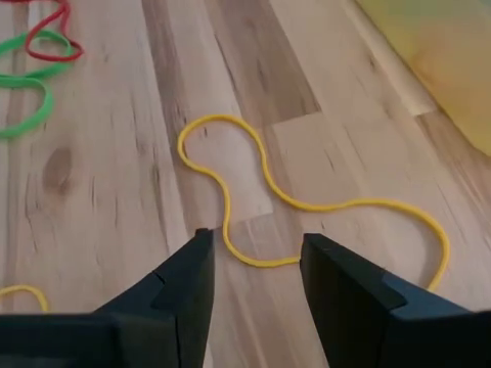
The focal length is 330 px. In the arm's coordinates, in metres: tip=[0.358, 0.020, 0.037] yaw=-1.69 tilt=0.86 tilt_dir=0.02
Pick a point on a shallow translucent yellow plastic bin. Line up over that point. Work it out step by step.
Shallow translucent yellow plastic bin: pixel (473, 44)
Spot straight below the gripper: (270, 276)
Error right in the picture: about 0.092 m
Error up in the picture: about 0.086 m
Picture right, in the arm's axes = (cos(yaw), sin(yaw)) = (cos(-1.69), sin(-1.69)) = (-0.119, -0.993)
Picture up, in the arm's axes = (-sin(yaw), cos(yaw)) = (0.993, -0.119)
Move = error right * picture right + error up * picture up = 0.092 * (-0.119, -0.993) + 0.086 * (0.993, -0.119) = (0.074, -0.102) m
Goal = tip + move = (0.358, 0.020) + (0.074, -0.102) = (0.432, -0.082) m
Length of the move = sqrt(0.074^2 + (-0.102)^2) = 0.126 m
Already lined up (within 0.02 m)? 0.126 >= 0.02, so no
